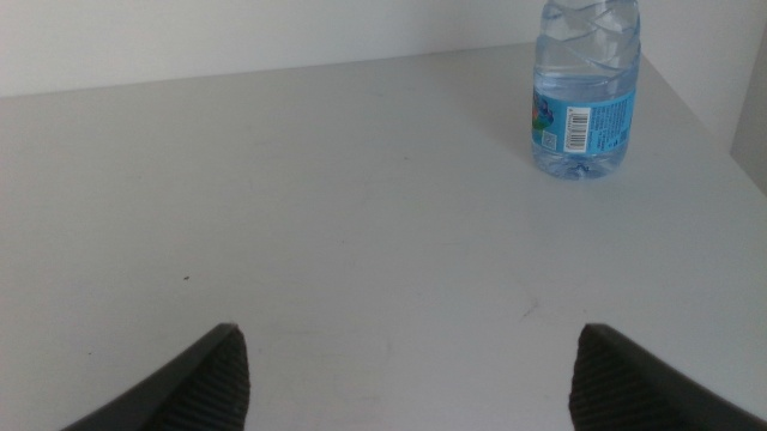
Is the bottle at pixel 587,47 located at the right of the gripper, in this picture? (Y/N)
Y
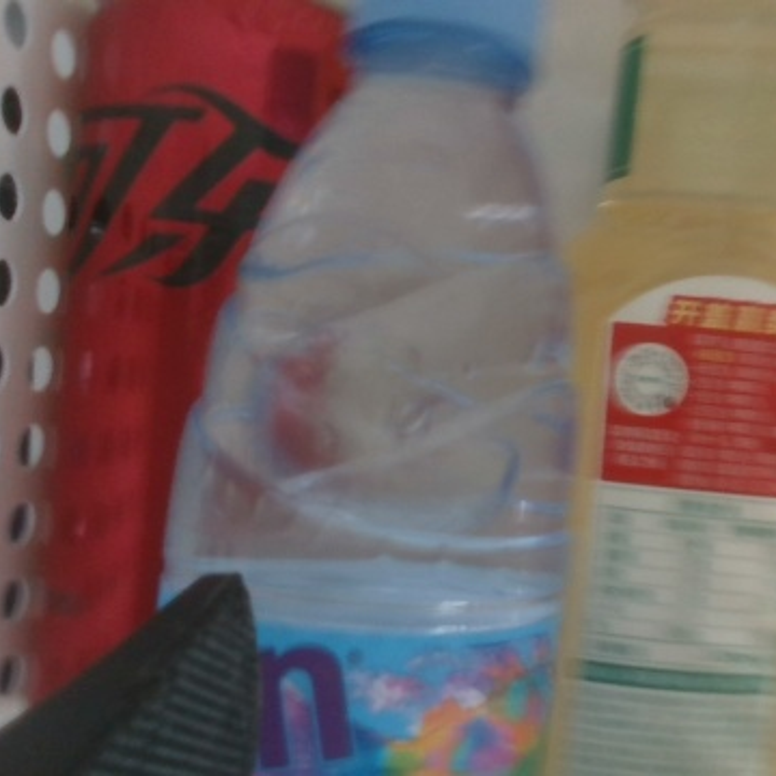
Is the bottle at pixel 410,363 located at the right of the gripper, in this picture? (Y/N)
N
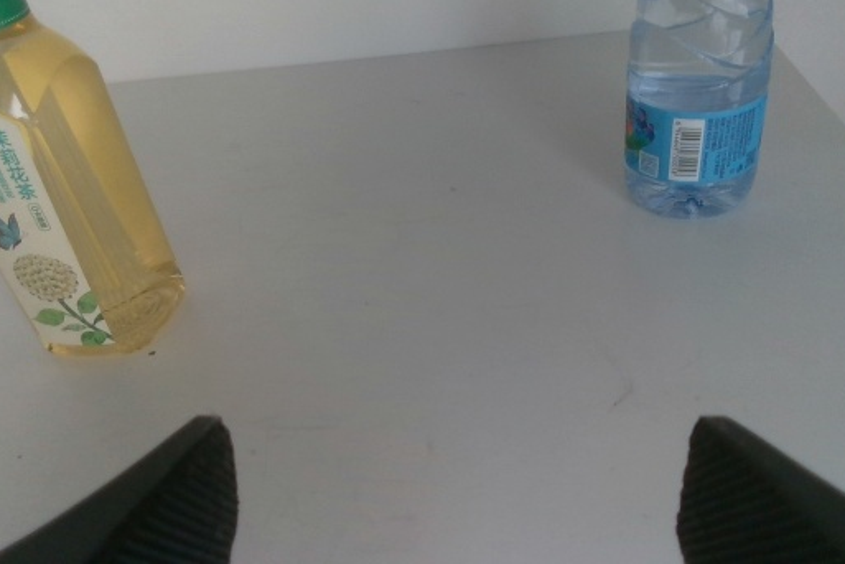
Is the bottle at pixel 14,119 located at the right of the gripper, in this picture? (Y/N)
N
